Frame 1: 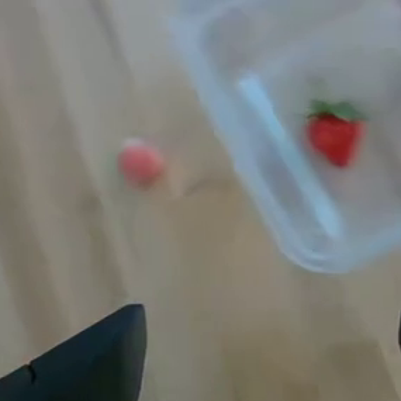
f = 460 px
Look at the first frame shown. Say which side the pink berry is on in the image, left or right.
Left.
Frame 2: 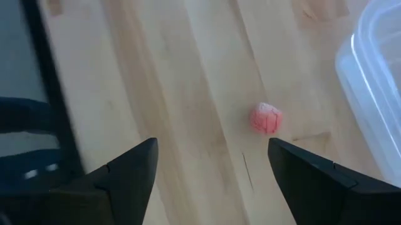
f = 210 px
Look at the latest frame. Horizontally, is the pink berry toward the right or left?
Right.
